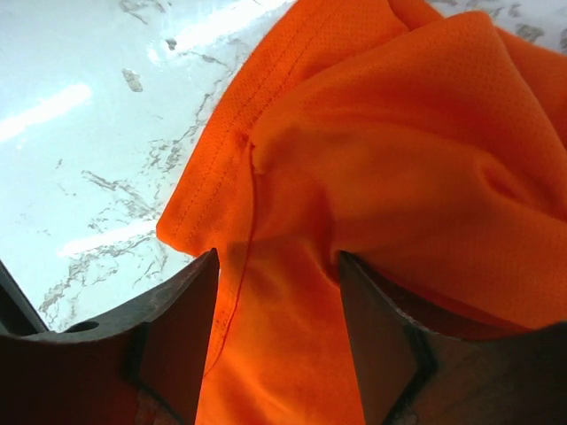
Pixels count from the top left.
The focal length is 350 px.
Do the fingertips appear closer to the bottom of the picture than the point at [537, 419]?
No.
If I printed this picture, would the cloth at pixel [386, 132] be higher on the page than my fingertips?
Yes.
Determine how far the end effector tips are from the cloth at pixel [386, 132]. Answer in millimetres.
My estimate: 70 millimetres.
